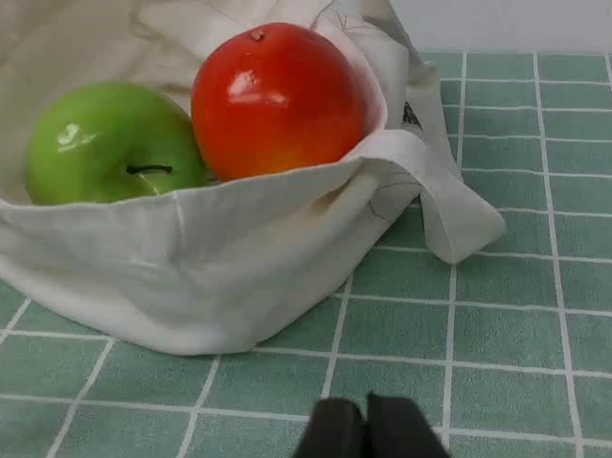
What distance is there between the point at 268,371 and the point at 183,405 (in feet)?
0.12

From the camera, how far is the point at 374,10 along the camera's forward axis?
17.75 inches

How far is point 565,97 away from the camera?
556mm

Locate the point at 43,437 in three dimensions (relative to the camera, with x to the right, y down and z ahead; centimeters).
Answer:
(-10.2, 8.2, 34.3)

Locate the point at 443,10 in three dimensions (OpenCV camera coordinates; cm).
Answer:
(9.8, -15.5, 61.4)

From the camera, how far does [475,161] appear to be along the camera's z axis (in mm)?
497

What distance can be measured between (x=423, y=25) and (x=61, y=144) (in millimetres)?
327

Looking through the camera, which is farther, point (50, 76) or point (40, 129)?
point (50, 76)

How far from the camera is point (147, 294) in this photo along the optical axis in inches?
12.87

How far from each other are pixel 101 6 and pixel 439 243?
208 millimetres

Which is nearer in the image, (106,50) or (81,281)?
(81,281)

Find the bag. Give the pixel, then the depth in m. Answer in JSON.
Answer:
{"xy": [165, 260], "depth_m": 0.302}

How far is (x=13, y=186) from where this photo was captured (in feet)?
1.34

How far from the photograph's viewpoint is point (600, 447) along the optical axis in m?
0.32

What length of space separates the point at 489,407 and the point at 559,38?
35.6 centimetres

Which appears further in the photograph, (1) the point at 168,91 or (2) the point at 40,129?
(1) the point at 168,91

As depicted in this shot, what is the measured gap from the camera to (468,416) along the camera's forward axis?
13.33 inches

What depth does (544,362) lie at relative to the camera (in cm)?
36.1
